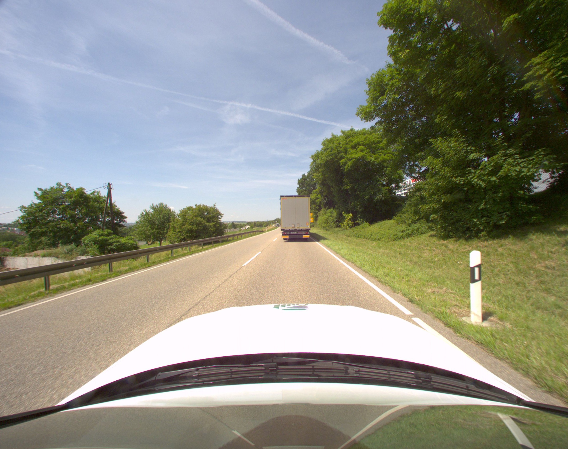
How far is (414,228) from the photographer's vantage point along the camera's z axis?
49.4 ft

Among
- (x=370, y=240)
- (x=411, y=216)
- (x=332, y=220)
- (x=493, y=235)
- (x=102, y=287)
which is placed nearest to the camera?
(x=102, y=287)

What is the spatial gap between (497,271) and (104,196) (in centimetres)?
3825

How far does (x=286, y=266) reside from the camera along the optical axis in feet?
25.3

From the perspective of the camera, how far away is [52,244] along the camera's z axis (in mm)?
22972

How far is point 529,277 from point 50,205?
118ft

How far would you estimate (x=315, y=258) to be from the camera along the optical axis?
946 cm

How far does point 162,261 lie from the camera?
33.0 ft

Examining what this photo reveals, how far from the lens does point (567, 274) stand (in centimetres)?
551

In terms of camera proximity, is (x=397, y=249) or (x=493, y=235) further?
(x=397, y=249)

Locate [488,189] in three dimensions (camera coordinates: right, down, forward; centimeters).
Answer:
(915, -154, 971)

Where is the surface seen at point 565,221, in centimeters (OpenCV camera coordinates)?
(1149, -6, 879)

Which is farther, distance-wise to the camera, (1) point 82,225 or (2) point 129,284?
(1) point 82,225

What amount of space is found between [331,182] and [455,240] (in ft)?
68.0

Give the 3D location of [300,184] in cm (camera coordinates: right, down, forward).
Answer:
(428, -1345, 7556)

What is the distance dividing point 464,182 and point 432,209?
13.1 feet

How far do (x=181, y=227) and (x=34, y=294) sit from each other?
15.1 m

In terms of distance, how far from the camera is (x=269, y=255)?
34.1 feet

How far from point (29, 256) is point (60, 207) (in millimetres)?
5207

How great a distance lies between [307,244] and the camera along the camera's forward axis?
53.5 ft

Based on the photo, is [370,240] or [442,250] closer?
[442,250]

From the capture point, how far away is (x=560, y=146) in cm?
1367

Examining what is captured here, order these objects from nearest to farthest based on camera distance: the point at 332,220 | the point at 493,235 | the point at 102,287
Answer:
the point at 102,287 → the point at 493,235 → the point at 332,220
